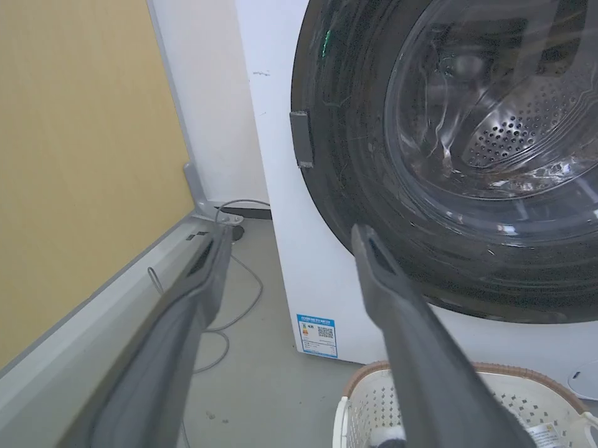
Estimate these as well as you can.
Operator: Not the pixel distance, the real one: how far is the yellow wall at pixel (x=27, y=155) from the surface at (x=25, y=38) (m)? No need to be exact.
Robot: 0.23 m
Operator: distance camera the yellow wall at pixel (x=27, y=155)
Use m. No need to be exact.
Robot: 0.60 m
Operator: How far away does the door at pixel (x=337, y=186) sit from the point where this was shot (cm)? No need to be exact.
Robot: 36 cm
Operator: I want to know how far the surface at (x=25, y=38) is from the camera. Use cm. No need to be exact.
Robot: 55 cm
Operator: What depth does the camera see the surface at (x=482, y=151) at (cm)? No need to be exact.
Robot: 36 cm
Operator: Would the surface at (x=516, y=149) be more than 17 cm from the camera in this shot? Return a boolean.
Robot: true
